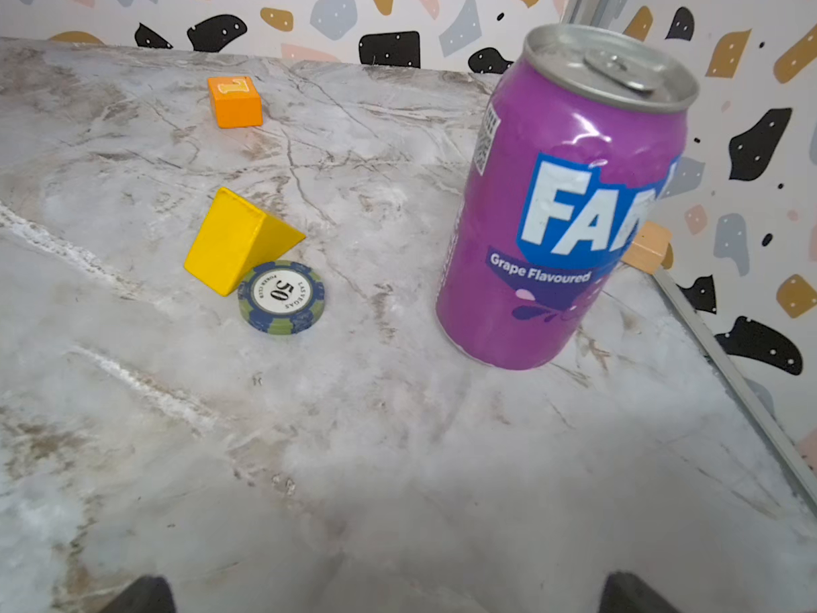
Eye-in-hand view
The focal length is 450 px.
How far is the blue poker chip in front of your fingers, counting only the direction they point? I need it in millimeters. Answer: ~137 millimeters
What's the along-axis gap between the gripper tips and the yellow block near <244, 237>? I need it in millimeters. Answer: ~145 millimeters
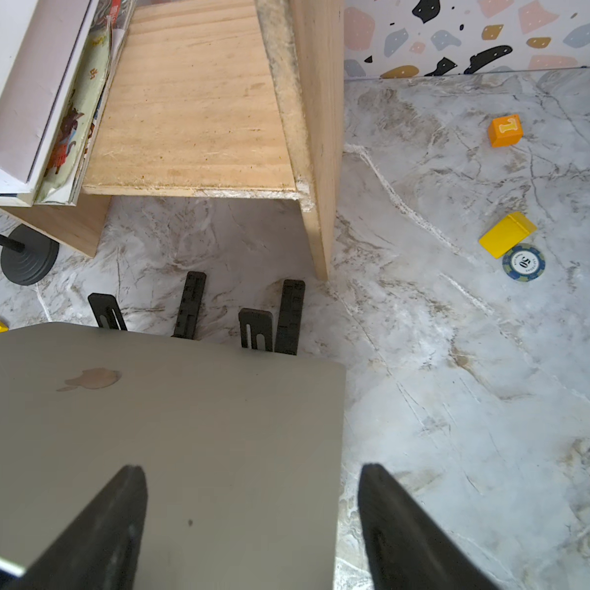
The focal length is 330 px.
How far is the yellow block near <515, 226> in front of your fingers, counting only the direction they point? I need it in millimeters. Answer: ~309 millimeters
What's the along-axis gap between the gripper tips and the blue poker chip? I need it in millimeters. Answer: ~297 millimeters
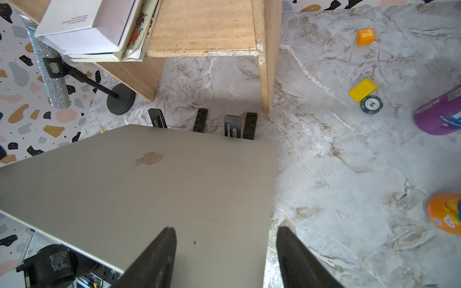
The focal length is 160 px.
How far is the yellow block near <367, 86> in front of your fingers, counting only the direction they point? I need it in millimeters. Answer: ~310 millimeters
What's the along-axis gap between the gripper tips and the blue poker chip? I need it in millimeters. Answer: ~300 millimeters
